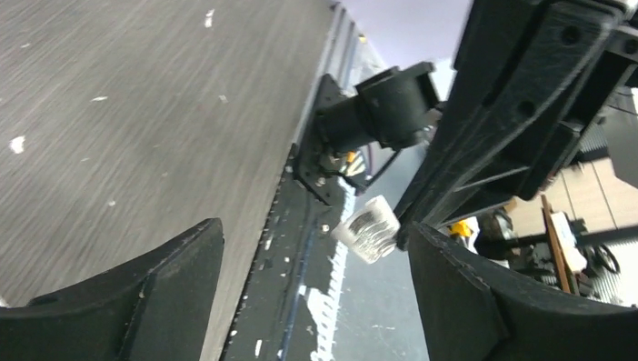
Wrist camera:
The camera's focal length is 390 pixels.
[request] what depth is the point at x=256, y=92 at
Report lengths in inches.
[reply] 16.9 in
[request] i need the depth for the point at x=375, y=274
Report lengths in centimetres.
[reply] 52.3 cm
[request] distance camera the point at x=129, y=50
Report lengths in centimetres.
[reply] 31.1 cm
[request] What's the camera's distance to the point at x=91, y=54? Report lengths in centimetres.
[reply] 28.3 cm
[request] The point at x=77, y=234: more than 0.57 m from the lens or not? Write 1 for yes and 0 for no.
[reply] 0
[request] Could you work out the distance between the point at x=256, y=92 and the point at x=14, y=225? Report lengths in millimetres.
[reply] 264 mm
